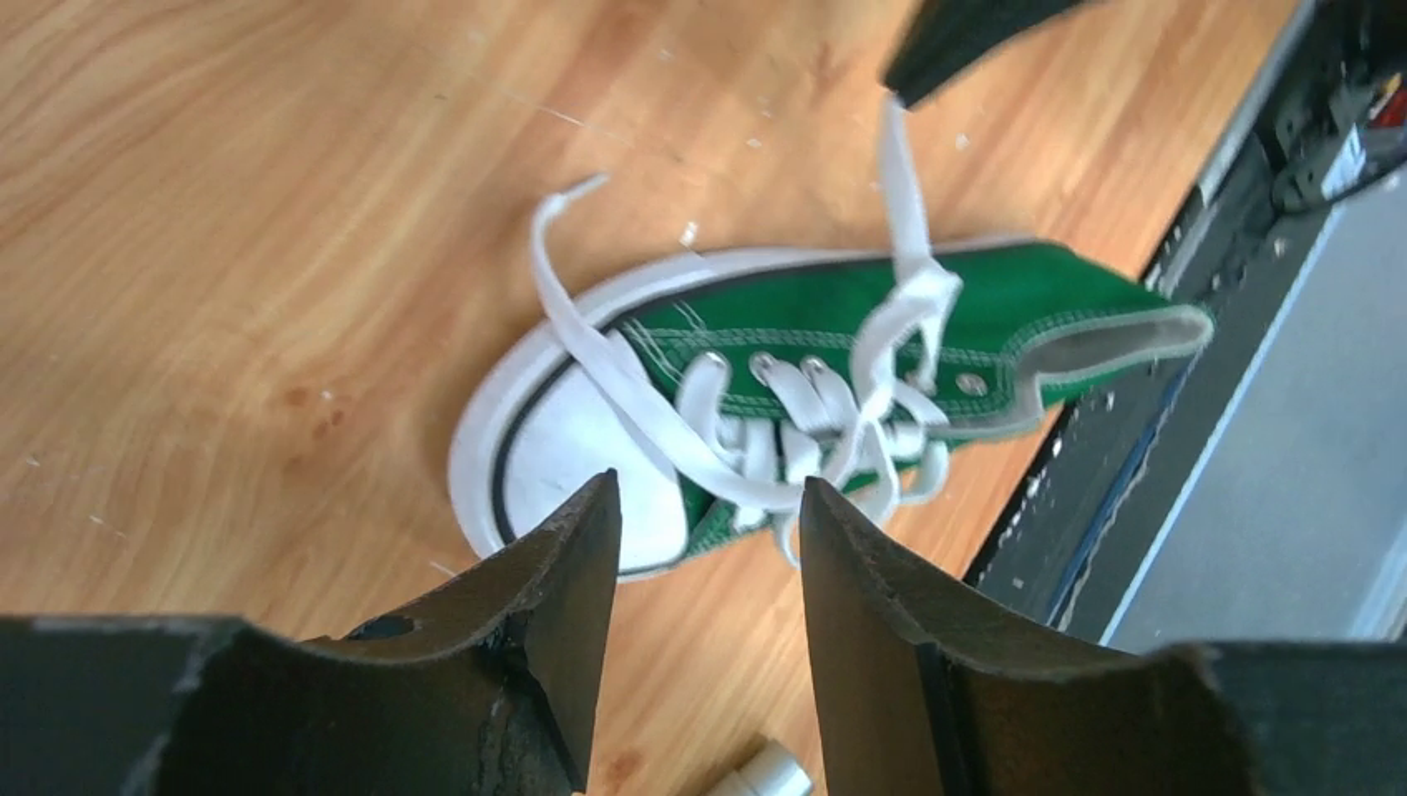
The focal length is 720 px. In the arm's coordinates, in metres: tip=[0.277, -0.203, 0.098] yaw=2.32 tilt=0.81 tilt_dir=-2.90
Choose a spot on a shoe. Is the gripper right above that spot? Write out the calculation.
Shoe: pixel (749, 368)
Where the gripper would land: (626, 434)
Error right in the picture ≈ 0.038 m
Error up in the picture ≈ 0.015 m
Picture right, in the arm's axes = (cos(yaw), sin(yaw)) = (cos(2.32), sin(2.32)) = (-0.681, 0.732)
Picture up, in the arm's axes = (-sin(yaw), cos(yaw)) = (-0.732, -0.681)
Move = error right · picture right + error up · picture up = 0.038 · (-0.681, 0.732) + 0.015 · (-0.732, -0.681) = (-0.037, 0.018) m
Goal = tip + move = (0.277, -0.203) + (-0.037, 0.018) = (0.240, -0.185) m
Distance to move = √((-0.037)² + 0.018²) = 0.041 m
Lined up (within 0.02 m)? 0.041 ≥ 0.02, so no
